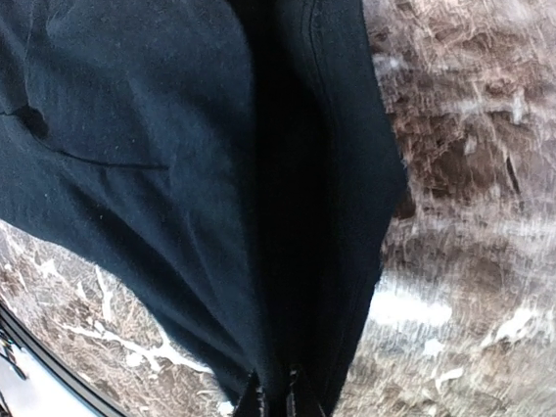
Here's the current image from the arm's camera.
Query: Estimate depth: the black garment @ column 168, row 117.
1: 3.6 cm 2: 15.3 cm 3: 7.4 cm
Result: 2
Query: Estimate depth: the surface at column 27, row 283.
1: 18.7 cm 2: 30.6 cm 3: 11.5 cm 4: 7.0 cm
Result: 2
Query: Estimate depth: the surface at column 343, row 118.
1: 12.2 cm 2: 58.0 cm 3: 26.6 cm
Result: 1
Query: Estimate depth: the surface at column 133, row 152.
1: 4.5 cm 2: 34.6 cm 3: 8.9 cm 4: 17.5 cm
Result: 4
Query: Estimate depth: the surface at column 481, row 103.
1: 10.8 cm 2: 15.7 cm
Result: 1
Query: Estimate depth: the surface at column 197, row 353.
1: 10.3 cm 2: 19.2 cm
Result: 2
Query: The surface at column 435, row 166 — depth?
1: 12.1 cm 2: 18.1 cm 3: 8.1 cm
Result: 1
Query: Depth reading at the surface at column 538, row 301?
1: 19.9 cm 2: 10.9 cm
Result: 2
